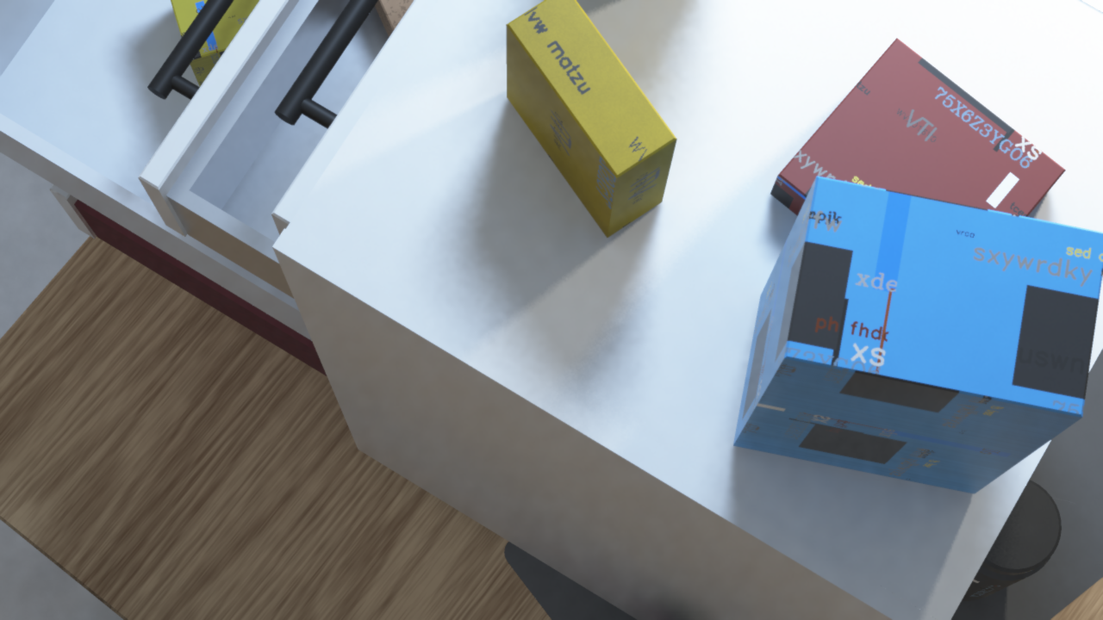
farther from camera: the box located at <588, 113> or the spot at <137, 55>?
The spot at <137, 55>

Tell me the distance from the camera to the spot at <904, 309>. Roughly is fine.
28 in

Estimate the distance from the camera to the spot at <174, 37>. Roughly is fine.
48 in

